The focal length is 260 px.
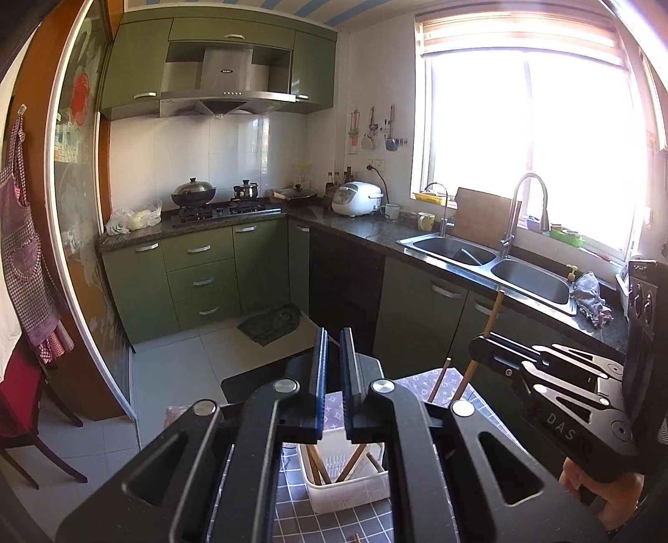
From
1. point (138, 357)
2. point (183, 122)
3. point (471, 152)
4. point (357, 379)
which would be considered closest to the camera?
point (357, 379)

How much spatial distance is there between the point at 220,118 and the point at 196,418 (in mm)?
2173

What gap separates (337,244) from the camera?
1.345 m

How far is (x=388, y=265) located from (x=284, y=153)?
1.562m

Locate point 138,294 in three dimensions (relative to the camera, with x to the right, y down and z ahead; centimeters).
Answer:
(-118.8, 12.6, 125.0)

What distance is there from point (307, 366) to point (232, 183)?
6.875 feet

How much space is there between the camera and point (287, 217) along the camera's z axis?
1.700 meters

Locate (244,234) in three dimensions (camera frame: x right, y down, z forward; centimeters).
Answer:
(-56.1, -24.9, 157.5)

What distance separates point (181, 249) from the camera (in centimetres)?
134.9

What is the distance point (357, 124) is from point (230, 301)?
1601 mm

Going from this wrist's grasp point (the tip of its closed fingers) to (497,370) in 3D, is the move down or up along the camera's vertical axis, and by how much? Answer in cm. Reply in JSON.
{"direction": "down", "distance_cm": 2.9}

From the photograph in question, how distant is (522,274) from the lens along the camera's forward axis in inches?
35.60

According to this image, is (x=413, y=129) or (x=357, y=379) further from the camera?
(x=413, y=129)

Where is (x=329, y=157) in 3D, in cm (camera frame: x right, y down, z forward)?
(-1.8, -94.3, 193.7)

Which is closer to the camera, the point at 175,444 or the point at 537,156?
the point at 175,444

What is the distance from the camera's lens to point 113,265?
3.583ft

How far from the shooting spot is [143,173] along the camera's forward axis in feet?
4.617

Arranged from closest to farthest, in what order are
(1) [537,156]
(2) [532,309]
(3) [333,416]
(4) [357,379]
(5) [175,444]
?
(5) [175,444] → (4) [357,379] → (3) [333,416] → (2) [532,309] → (1) [537,156]

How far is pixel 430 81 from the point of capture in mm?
1244

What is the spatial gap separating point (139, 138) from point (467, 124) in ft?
7.250

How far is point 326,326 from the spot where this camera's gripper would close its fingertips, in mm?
1554

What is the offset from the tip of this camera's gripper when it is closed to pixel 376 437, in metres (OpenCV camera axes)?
(0.014, 0.016, -0.063)

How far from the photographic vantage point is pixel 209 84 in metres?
1.223

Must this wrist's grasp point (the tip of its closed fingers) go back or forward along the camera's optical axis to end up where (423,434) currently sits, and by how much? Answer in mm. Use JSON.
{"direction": "back", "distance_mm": 74}

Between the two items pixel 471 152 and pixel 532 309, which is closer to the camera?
pixel 532 309

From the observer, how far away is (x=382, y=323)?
3.926ft

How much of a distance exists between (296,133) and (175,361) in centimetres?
206.3
